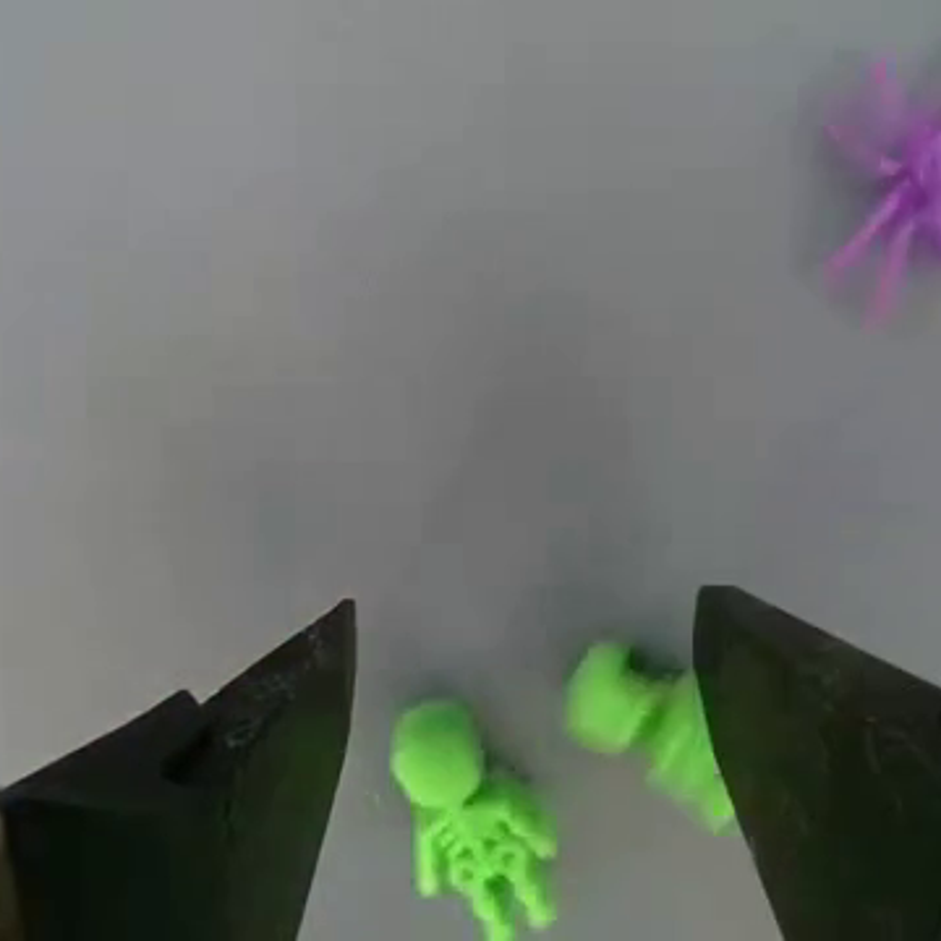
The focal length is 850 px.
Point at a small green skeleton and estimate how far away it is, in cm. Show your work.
Pixel: (487, 848)
Edge pixels: (413, 832), (541, 805)
Size in pixels = √((541 − 413)² + (832 − 805)²) = 131 px
Real size ≈ 1.9 cm
Depth = focal length × real size / size in pixels = 850 × 1.9 / 131 = 12.3 cm
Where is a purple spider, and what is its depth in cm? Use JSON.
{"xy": [939, 155], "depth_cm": 10.8}
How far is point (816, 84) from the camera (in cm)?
10.8
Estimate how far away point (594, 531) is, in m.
0.120
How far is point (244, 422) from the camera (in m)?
0.117
